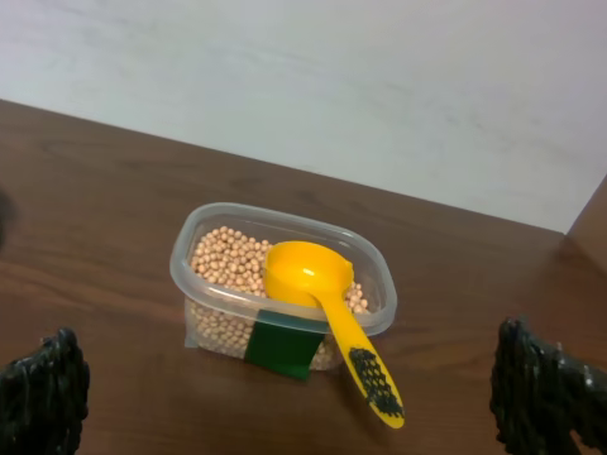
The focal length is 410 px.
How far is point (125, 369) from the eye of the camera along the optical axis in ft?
0.871

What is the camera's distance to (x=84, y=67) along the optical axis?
0.529 m

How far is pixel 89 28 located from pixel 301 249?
0.429 m

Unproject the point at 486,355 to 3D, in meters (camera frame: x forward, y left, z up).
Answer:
(0.371, -0.161, -0.114)

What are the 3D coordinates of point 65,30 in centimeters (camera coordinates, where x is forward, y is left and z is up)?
(50.5, 30.5, 25.2)

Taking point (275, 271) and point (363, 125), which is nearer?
point (275, 271)

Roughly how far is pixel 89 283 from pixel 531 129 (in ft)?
2.057

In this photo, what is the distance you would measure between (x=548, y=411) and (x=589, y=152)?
720 mm

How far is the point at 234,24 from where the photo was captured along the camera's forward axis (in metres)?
0.518

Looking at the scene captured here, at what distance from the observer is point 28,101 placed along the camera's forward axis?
546 millimetres

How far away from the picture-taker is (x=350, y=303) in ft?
0.991

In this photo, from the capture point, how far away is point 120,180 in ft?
1.511

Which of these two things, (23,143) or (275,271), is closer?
(275,271)

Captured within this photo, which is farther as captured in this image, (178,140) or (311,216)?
(178,140)

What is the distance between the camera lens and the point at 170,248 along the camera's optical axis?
382mm

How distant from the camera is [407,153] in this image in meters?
0.631

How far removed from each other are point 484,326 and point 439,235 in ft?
0.576

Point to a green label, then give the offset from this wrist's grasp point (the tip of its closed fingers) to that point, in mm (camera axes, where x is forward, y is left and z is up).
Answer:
(286, 346), offset (182, 7, -46)
